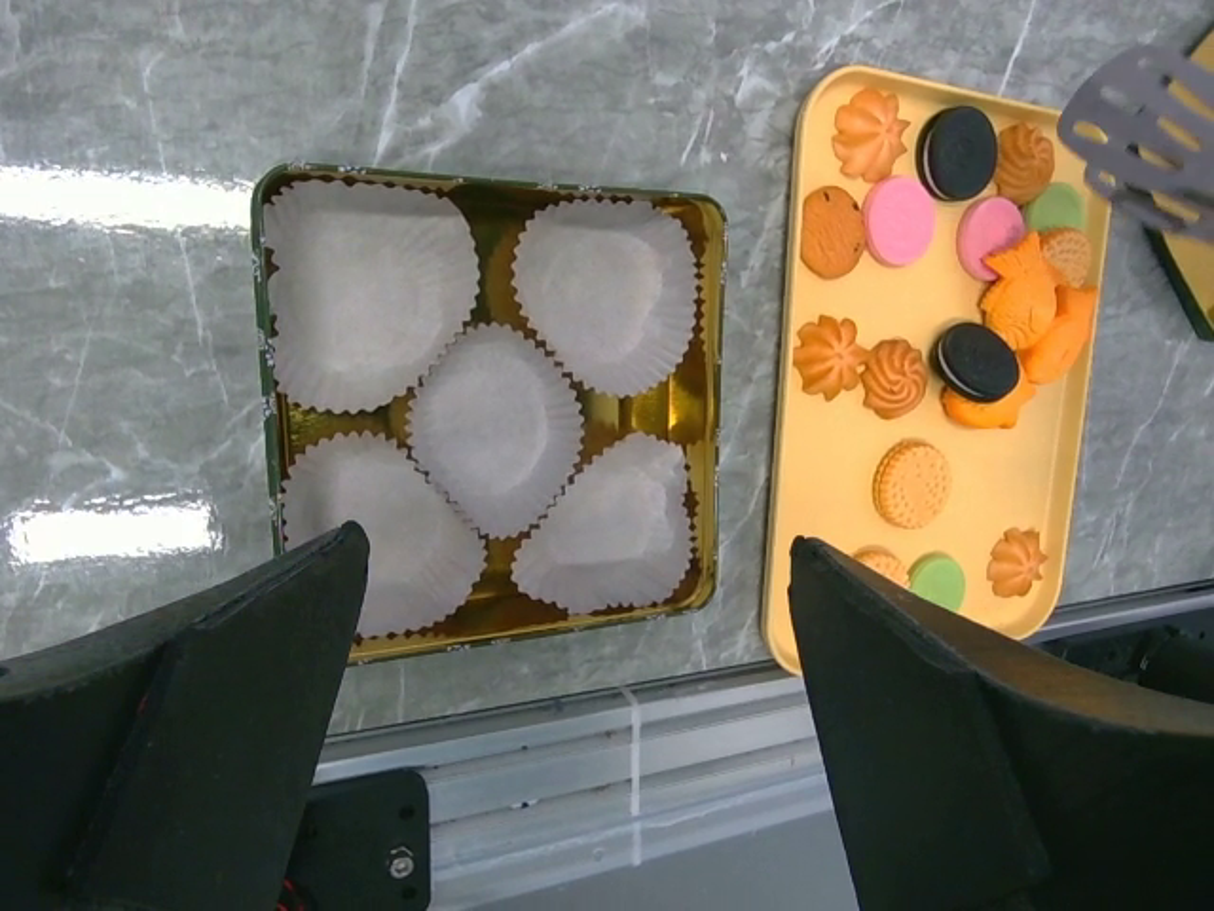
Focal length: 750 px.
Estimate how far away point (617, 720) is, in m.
0.369
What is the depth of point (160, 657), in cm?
8.3
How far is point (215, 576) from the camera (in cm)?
28.8
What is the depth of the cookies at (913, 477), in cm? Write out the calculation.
Actual size: about 4.8 cm
Endpoints: (897, 527), (926, 442)
Apparent size = sqrt((926 - 897)^2 + (527 - 442)^2) = 90 px
Distance from the camera = focal length * actual size / apparent size = 750 * 4.8 / 90 = 40.0 cm
